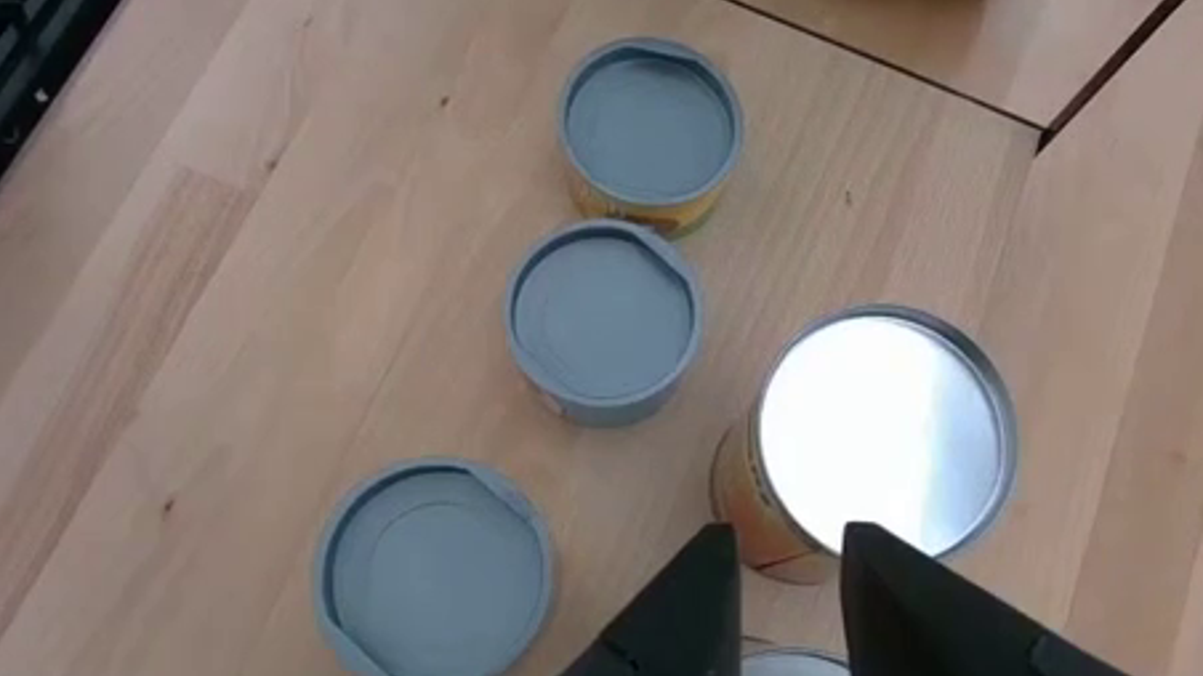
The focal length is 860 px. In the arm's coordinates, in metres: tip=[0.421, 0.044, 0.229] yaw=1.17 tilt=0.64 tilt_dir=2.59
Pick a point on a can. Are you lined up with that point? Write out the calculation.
Can: pixel (650, 107)
Where the gripper would land if lowered straight down: (688, 630)
Gap right in the image ≈ -0.021 m
Gap up in the image ≈ 0.177 m
Image right, in the arm's axes = (cos(yaw), sin(yaw)) = (cos(1.17), sin(1.17)) = (0.390, 0.921)
Image up, in the arm's axes = (-sin(yaw), cos(yaw)) = (-0.921, 0.390)
Move = gap right × image right + gap up × image up = -0.021 × (0.390, 0.921) + 0.177 × (-0.921, 0.390) = (-0.171, 0.050) m
Target = tip + move = (0.421, 0.044) + (-0.171, 0.050) = (0.250, 0.094) m
Distance to move = √((-0.171)² + 0.050²) = 0.178 m
Lined up (within 0.02 m)? 0.178 ≥ 0.02, so no
